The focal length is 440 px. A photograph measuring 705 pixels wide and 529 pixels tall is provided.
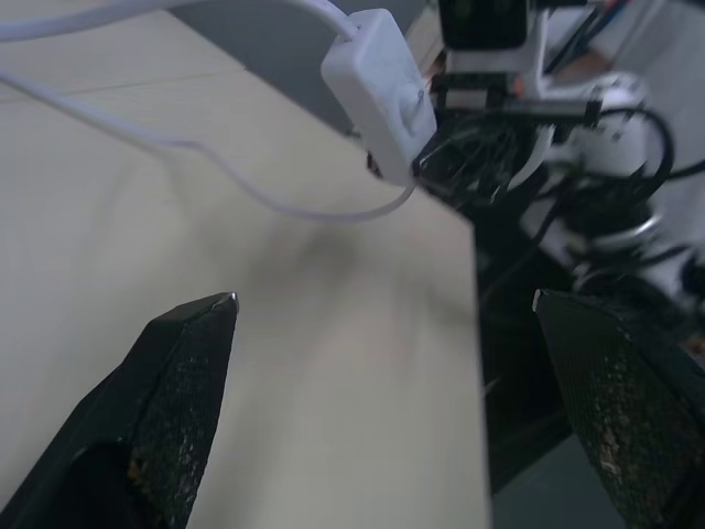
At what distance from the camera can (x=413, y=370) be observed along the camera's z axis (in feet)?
0.99

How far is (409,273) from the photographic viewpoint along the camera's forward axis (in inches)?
15.74

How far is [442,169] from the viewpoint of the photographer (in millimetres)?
181

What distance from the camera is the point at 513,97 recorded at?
202mm

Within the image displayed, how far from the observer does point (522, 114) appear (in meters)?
0.19

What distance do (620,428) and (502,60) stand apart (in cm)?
19.1

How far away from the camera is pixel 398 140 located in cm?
16.5

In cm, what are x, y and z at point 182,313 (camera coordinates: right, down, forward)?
(-3.1, 0.9, 7.9)

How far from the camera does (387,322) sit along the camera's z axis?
328mm

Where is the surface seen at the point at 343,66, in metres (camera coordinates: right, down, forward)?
(-0.003, -0.065, 0.142)

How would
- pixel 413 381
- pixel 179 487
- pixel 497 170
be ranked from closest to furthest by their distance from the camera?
pixel 179 487 < pixel 497 170 < pixel 413 381

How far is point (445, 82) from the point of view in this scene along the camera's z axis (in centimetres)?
22.0

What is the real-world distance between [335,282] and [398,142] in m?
0.17

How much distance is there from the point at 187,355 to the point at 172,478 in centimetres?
1.9

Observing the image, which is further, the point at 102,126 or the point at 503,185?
the point at 102,126

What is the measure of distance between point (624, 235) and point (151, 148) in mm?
367

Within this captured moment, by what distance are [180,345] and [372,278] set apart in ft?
0.96

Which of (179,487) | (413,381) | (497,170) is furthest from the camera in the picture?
(413,381)

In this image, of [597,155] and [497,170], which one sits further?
[597,155]

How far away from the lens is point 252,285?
10.85 inches

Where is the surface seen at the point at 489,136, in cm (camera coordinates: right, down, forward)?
(5.9, -5.7, 18.8)

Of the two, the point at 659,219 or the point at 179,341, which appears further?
the point at 659,219
